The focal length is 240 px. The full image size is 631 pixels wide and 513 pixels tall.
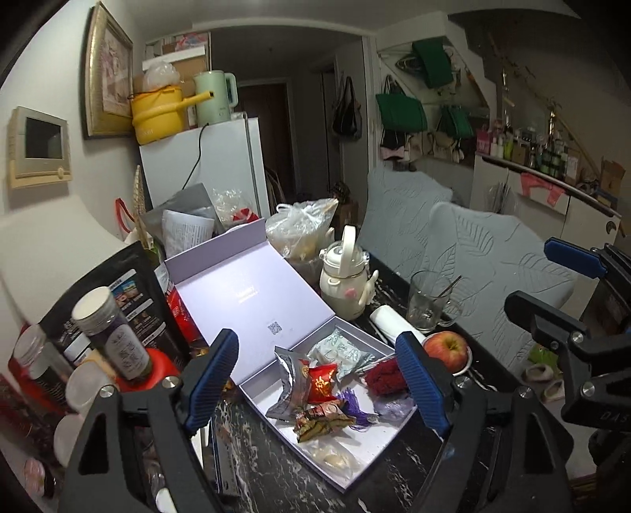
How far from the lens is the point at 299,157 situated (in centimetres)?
351.4

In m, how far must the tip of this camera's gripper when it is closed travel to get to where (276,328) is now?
0.284

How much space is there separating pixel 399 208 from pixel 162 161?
37.42 inches

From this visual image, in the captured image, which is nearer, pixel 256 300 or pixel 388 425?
pixel 388 425

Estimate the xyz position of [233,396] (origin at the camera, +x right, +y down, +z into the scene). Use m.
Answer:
(-0.137, 0.220, 0.353)

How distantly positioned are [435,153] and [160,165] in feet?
7.605

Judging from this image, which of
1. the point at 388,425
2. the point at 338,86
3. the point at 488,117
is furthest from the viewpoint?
the point at 338,86

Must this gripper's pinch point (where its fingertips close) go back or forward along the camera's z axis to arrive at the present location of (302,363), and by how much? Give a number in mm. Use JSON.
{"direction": "forward", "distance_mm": 235}

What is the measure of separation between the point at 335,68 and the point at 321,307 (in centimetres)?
251.7

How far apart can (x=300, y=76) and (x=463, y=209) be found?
3.401m

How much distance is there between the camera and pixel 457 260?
550 millimetres

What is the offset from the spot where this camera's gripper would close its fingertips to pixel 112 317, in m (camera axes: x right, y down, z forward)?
(-0.208, 0.017, 0.051)

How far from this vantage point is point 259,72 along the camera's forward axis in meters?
2.402

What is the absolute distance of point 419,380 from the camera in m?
0.089

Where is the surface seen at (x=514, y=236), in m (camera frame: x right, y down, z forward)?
(0.491, -0.075, 0.441)

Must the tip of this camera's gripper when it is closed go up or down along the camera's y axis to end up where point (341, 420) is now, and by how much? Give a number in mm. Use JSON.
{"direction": "down", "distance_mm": 171}

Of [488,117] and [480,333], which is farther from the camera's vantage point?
[488,117]

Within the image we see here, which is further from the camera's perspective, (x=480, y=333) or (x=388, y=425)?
(x=480, y=333)

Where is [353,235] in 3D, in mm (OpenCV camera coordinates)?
(68, -54, 415)

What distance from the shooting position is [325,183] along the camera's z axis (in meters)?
3.147

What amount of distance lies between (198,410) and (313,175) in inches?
140.07

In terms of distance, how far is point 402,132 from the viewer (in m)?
1.676

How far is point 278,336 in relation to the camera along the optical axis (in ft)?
1.280

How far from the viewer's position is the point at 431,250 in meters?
0.607

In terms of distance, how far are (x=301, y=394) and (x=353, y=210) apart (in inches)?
87.77

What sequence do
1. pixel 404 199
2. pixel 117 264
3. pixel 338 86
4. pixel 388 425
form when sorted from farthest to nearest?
pixel 338 86 > pixel 404 199 > pixel 388 425 > pixel 117 264

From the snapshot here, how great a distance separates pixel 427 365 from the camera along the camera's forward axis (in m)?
0.090
